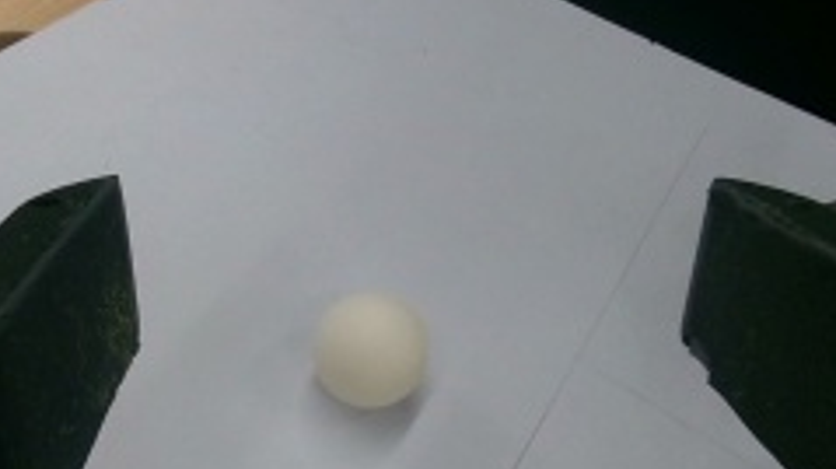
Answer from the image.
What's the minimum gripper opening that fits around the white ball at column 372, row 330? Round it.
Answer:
Approximately 4 centimetres
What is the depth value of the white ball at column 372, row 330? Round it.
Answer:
Approximately 25 centimetres
